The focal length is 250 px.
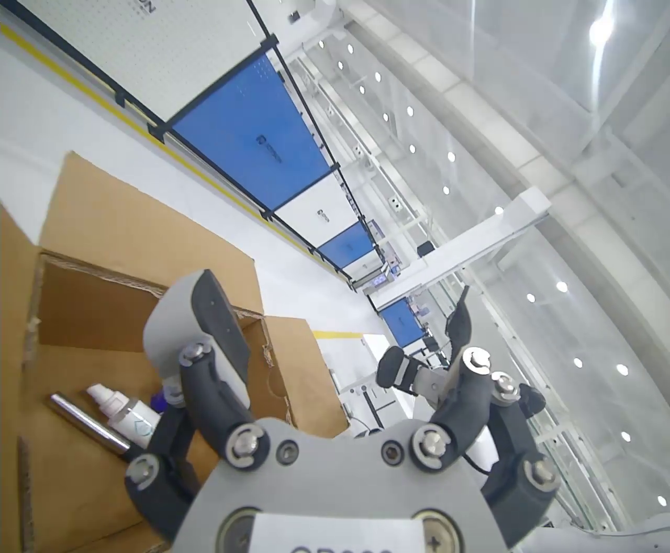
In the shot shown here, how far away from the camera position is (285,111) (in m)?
2.21

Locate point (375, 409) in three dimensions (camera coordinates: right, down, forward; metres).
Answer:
(0.394, 1.569, 2.904)

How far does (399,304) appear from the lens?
766.0 centimetres

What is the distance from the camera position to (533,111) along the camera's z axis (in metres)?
6.15

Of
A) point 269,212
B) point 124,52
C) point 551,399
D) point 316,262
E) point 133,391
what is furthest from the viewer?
point 551,399

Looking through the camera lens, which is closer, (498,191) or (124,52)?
(124,52)

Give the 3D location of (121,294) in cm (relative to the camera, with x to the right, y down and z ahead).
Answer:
(-23.5, 1.9, 25.6)

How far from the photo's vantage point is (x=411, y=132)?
8543 millimetres

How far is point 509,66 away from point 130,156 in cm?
849.8

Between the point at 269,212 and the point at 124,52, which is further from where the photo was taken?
the point at 269,212

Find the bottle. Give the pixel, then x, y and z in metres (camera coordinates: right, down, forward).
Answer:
(121, 409), at (-0.270, 0.163, 0.287)

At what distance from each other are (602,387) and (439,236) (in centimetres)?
607.5

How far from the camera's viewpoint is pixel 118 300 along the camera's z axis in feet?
0.86

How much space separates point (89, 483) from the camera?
242 mm

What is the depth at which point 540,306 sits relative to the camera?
7.63m

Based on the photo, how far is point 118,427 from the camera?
278 mm

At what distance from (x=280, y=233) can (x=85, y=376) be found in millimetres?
3451

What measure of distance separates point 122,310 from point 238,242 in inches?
87.13
